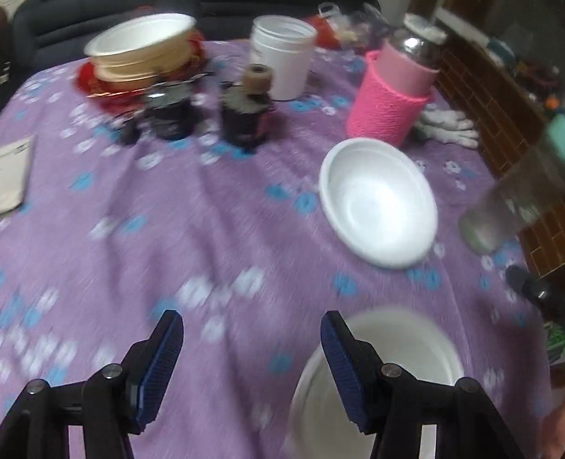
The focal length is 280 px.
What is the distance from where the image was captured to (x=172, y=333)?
92 millimetres

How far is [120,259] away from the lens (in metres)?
0.224

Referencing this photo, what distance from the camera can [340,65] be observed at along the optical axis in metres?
0.456

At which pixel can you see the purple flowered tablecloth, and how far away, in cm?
[163, 252], 23.6 cm

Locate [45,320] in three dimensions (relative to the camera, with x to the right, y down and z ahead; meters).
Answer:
(-0.212, 0.081, 0.180)

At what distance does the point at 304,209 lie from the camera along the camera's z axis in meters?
0.283

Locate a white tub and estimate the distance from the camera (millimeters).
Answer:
(282, 55), 308 millimeters

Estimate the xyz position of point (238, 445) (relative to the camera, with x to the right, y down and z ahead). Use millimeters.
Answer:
(-29, 164, 168)

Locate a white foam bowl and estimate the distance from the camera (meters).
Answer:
(379,202), 0.294 meters

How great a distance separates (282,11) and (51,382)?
141.3 cm

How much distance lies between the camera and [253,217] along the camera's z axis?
0.269 meters

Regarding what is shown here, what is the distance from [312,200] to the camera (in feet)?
0.952

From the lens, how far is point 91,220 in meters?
0.236

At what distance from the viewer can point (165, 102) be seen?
0.874 ft

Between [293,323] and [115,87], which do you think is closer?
[293,323]

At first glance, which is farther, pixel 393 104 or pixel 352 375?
pixel 393 104

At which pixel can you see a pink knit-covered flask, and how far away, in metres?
[393, 96], 0.262 metres

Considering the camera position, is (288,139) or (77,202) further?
(288,139)

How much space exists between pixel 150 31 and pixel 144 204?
26.6 centimetres

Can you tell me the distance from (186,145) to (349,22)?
3.276 ft

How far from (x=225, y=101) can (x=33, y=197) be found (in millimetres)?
252
